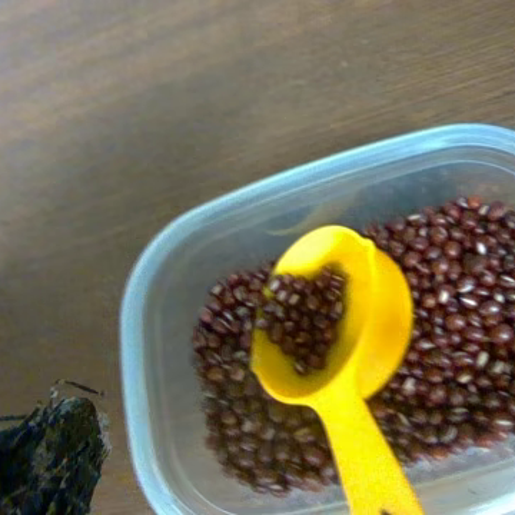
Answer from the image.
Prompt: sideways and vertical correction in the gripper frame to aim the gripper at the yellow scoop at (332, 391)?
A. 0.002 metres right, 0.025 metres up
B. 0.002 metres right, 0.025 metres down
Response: B.

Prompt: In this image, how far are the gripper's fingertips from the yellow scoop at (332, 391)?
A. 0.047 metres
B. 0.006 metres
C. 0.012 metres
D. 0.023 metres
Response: A.

